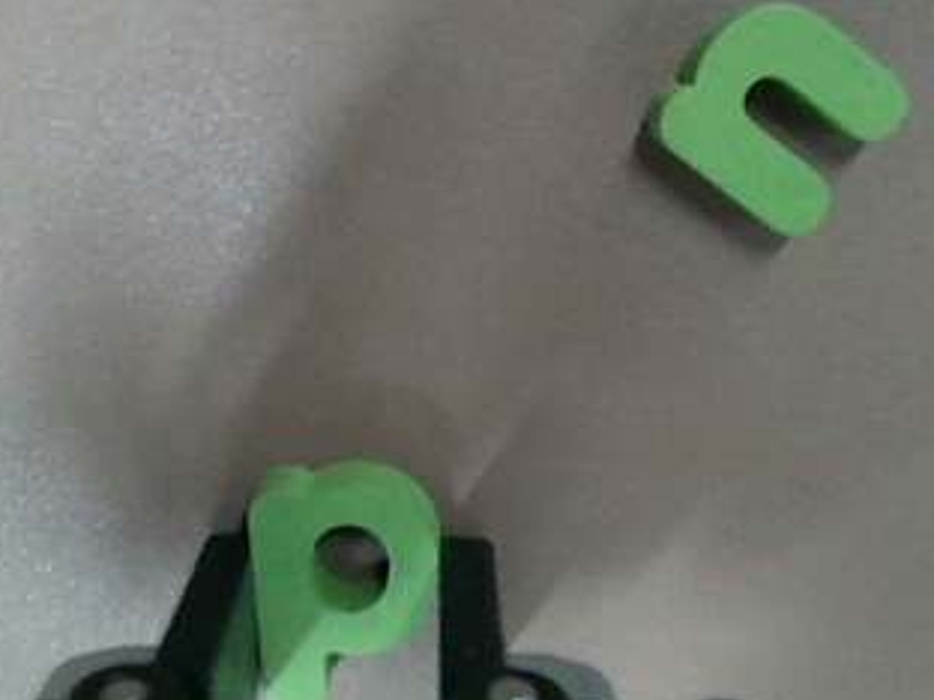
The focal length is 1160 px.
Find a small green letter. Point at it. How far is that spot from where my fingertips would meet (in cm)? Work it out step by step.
Where the fingertips would meet: pixel (346, 639), depth ≈ 16.4 cm
Small green letter: pixel (321, 614), depth ≈ 14.8 cm
Forward = object depth − fingertip depth = 14.8 − 16.4 = -1.6 cm
Right of the fingertips ≈ -0.2 cm
Down from the fingertips ≈ -0.9 cm
Distance = √(forward² + right² + down²) = √((-1.6)² + (-0.2)² + (-0.9)²) = 1.8 cm
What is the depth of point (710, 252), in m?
0.150
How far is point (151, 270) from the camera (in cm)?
15.1
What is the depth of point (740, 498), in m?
0.156
